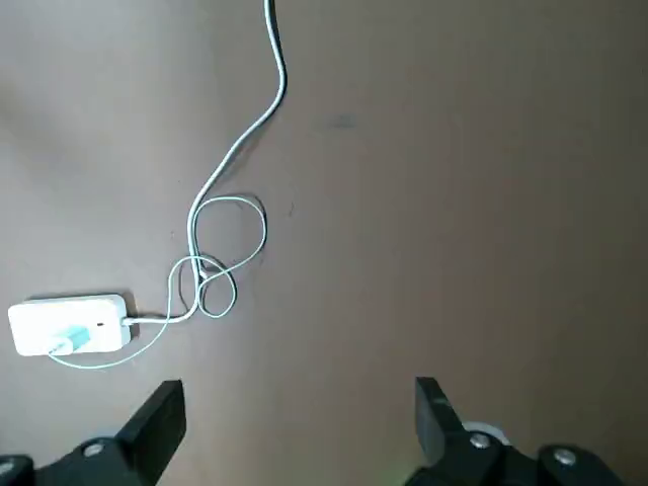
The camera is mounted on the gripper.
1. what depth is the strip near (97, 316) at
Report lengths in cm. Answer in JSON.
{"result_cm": 62.1}
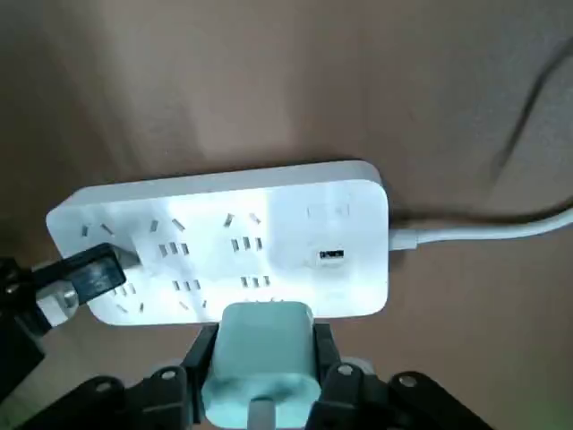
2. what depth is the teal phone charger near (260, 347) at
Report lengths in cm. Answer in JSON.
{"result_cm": 13.0}
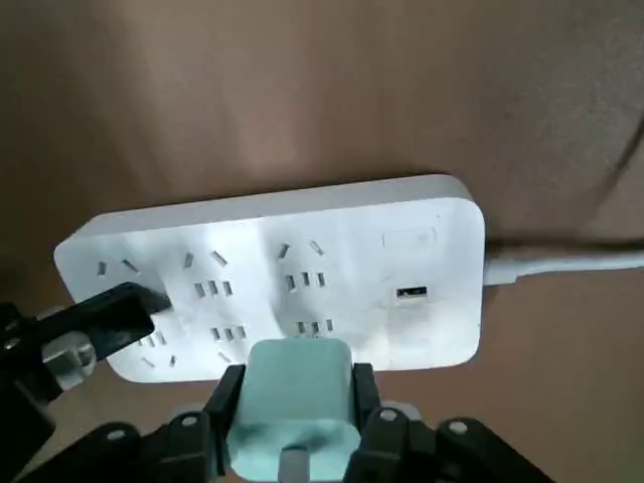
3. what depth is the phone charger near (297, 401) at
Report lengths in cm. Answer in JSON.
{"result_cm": 12.5}
